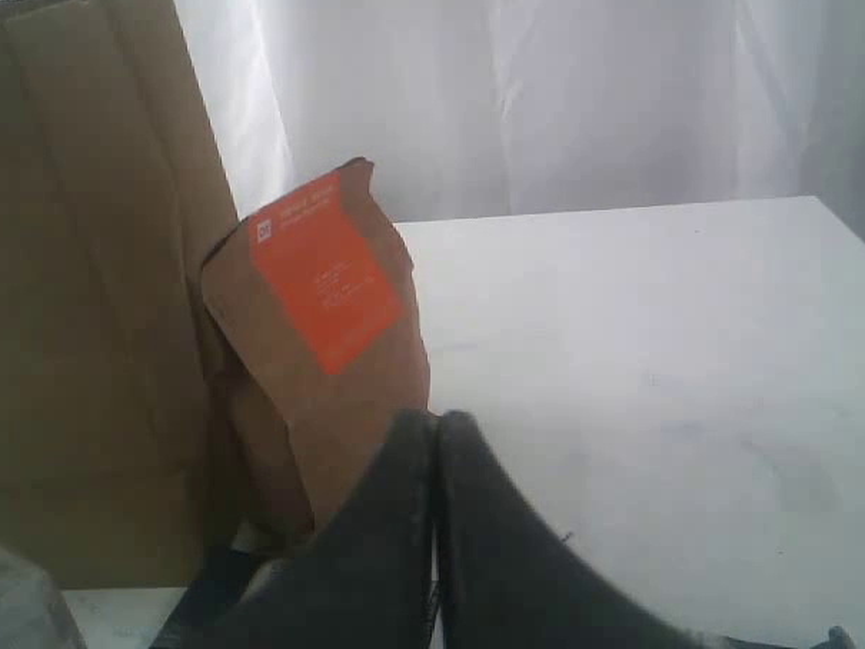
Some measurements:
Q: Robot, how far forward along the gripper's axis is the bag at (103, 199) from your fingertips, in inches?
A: 6.9 inches.
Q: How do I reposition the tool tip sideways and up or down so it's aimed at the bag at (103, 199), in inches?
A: Left by 5.1 inches, then up by 0.1 inches.
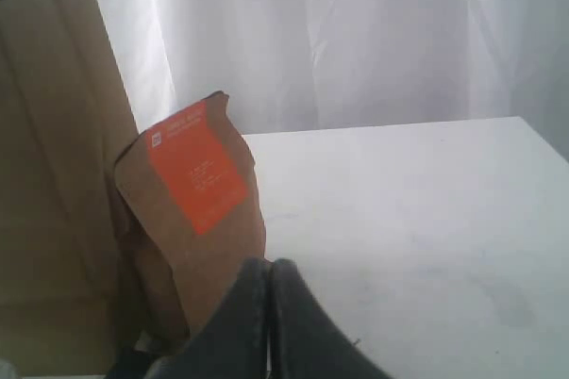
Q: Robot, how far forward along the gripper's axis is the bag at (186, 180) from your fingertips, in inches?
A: 8.3 inches.
